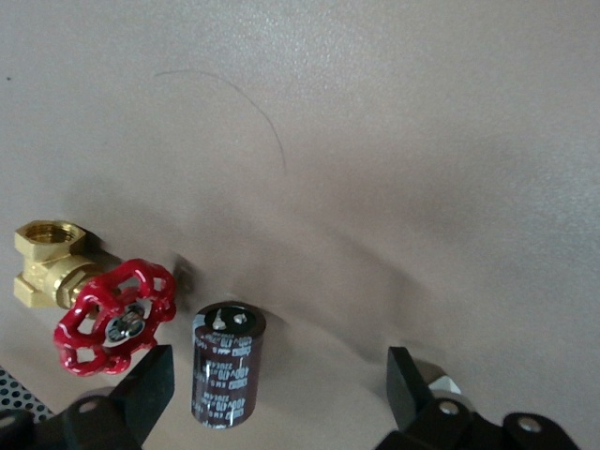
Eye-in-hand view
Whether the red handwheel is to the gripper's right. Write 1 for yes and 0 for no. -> 0
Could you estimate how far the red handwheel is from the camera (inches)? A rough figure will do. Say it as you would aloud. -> Five inches
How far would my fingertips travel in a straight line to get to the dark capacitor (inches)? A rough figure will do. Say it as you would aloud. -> One inch
